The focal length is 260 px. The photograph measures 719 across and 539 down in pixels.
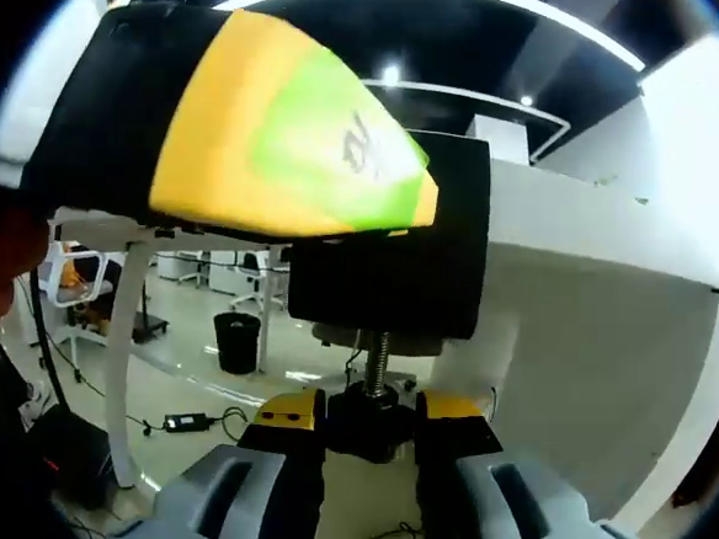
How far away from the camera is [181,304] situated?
2165 millimetres

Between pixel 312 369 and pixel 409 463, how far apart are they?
82.8 centimetres

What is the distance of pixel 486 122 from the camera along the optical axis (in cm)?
261.7

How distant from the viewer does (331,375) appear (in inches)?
53.58

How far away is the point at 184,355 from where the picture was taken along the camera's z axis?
123.3 centimetres

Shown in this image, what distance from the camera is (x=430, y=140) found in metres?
0.060

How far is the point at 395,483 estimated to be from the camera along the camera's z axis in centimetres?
61.6

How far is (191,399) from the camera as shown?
0.865 m

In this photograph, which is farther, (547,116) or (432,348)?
(547,116)

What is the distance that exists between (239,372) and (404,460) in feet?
3.076

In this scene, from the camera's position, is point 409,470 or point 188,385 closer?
point 409,470

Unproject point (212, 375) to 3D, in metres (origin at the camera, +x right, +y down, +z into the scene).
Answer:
(-0.763, 0.547, 1.105)

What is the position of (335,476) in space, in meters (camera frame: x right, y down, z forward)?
(-0.087, 0.660, 0.631)

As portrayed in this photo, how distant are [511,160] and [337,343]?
3.047m

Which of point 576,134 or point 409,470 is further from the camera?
point 576,134

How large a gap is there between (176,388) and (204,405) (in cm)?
20.4

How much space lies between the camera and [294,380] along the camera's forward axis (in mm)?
1249
